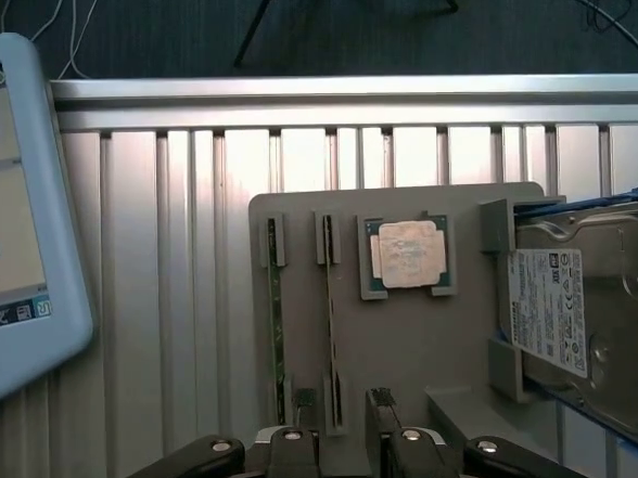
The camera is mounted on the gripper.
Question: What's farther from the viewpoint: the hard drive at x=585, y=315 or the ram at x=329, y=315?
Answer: The ram

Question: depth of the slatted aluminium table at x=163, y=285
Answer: 298mm

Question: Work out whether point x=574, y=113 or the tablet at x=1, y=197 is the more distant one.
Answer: Point x=574, y=113

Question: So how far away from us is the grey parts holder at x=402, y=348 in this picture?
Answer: 295mm

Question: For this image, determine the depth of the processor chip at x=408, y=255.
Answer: 283mm

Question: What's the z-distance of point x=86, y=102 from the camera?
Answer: 299mm

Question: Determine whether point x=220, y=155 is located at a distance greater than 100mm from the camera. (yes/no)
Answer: Yes

